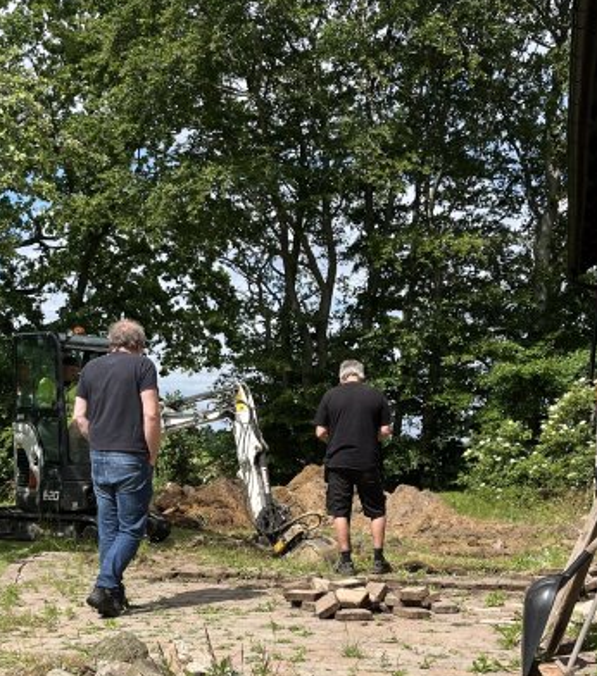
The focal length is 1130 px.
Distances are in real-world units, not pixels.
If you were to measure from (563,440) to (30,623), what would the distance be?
1553 cm

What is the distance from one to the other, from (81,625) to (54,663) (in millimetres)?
1796

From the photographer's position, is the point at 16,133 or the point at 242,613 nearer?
the point at 242,613

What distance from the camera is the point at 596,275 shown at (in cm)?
2520

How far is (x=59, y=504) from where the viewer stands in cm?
1436

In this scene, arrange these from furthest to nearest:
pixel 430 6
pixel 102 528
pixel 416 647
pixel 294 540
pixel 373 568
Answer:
pixel 430 6 → pixel 294 540 → pixel 373 568 → pixel 102 528 → pixel 416 647

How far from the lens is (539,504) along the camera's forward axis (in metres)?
20.3

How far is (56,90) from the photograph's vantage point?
95.4ft

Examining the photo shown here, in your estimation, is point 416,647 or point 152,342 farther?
point 152,342

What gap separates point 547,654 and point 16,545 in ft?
30.3

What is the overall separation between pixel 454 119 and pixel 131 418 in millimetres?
21803

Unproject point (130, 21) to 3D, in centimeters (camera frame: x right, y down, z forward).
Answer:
(-418, -782, 2853)

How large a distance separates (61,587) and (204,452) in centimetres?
1560

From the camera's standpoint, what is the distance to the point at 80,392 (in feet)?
28.3

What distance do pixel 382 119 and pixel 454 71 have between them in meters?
2.31

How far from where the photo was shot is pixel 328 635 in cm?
737

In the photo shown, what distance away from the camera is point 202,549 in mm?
13477

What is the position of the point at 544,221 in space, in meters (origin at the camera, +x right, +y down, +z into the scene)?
(5.81, -2.74, 27.13)

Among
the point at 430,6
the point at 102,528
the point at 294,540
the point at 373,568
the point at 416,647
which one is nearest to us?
the point at 416,647

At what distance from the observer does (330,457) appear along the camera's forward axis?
10845mm

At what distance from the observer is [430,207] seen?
28656 mm

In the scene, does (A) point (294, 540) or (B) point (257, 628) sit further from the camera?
(A) point (294, 540)

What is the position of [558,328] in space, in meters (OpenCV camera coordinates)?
(5.90, -0.20, 25.93)
